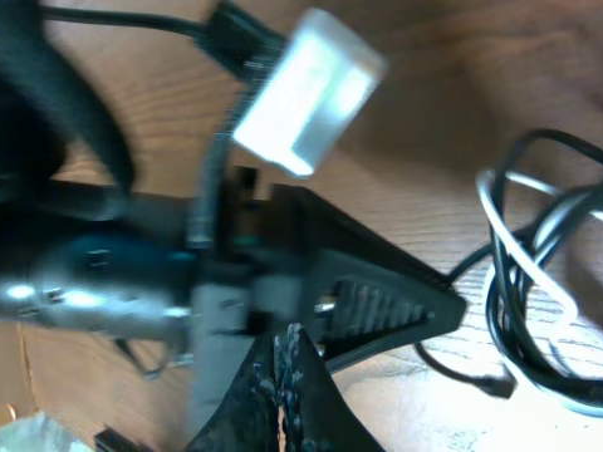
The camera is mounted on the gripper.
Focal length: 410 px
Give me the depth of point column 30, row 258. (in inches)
4.8
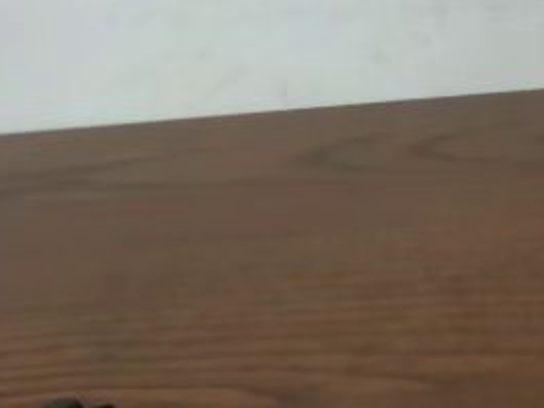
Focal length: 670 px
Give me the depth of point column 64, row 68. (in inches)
24.0
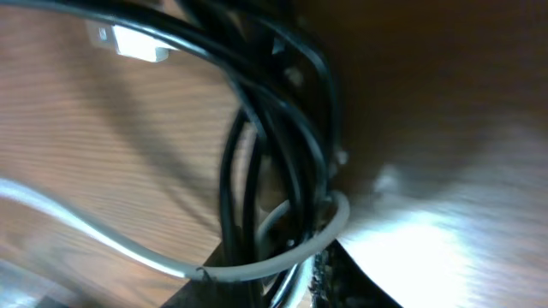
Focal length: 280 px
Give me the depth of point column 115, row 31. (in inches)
3.3
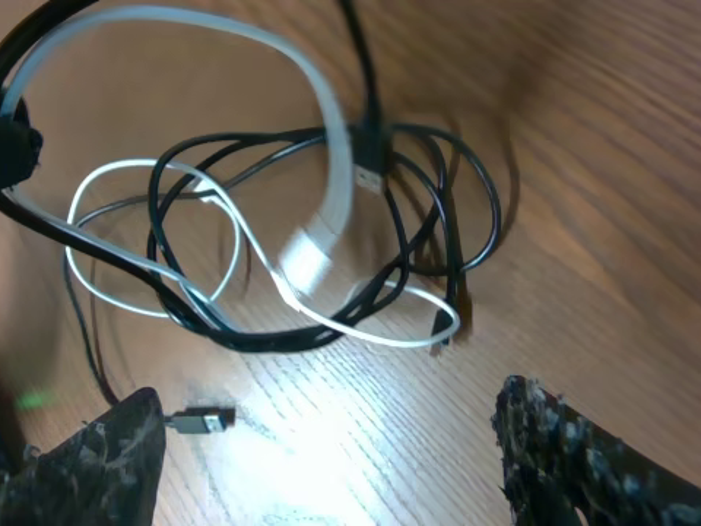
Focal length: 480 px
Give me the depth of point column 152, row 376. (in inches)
13.3
